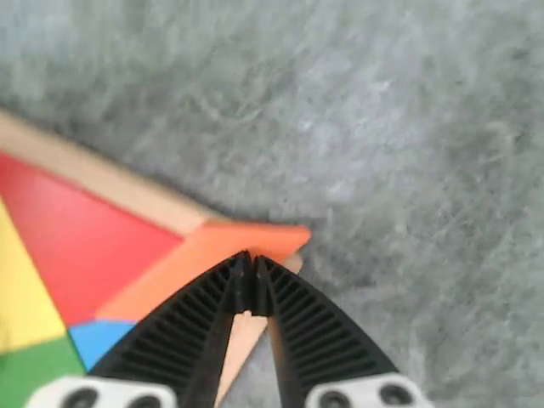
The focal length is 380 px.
(1) Is point (x=103, y=385) less than 10 centimeters away from where the picture was taken?
1. No
2. Yes
Solution: 2
(2) I need the actual distance from point (x=257, y=365) to point (x=135, y=284), not the on-screen one.
1. 3.0 centimeters
2. 1.5 centimeters
3. 5.9 centimeters
4. 11.8 centimeters
Solution: 3
(3) How do point (x=223, y=26) and point (x=405, y=294) compare, which is closer to the camera?
1. point (x=223, y=26)
2. point (x=405, y=294)
Solution: 1
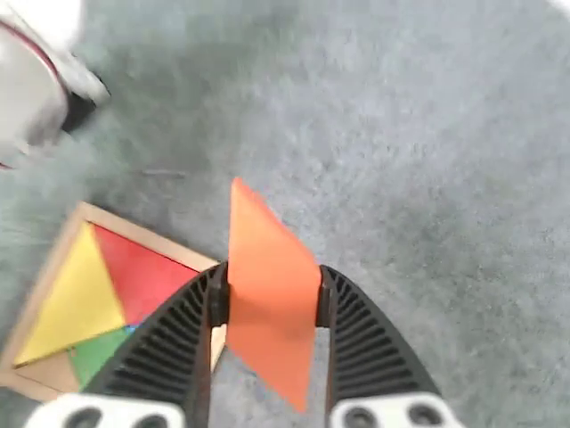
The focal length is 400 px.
(4) Is point (x=181, y=84) less than 60 centimeters away from where the picture was taken?
1. Yes
2. No
Solution: 1
(5) I need the actual distance from point (x=441, y=68) to point (x=346, y=64), not the on-screen one.
1. 7.5 centimeters
2. 14.3 centimeters
3. 3.9 centimeters
Solution: 1
(6) How do point (x=148, y=383) and point (x=441, y=68) compare, which is closer to the camera?
1. point (x=148, y=383)
2. point (x=441, y=68)
Solution: 1
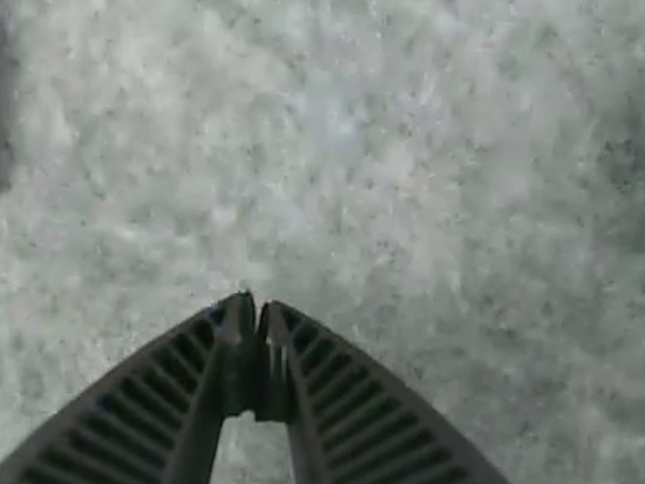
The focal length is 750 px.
(7) Is point (x=503, y=32) less than 8 centimeters away from where the picture was taken?
1. Yes
2. No
Solution: 2
(8) I need the actual distance from point (x=4, y=419) to point (x=503, y=32), not the on-screen one.
1. 11.2 centimeters
2. 17.5 centimeters
3. 27.3 centimeters
Solution: 1
(9) How do point (x=639, y=374) and point (x=114, y=419) compare, which is closer to the camera?
1. point (x=114, y=419)
2. point (x=639, y=374)
Solution: 1
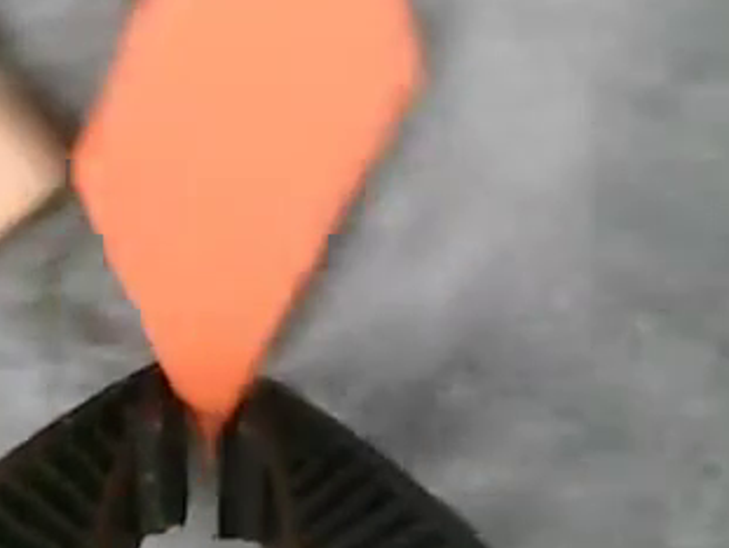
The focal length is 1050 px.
(10) Is point (x=495, y=59) less than 20 centimeters away from where the picture was taken?
1. No
2. Yes
Solution: 2
(11) I need the actual distance from point (x=514, y=31) to point (x=617, y=221), not the on-screen one.
1. 1.2 centimeters
2. 2.7 centimeters
3. 12.2 centimeters
4. 5.7 centimeters
Solution: 2
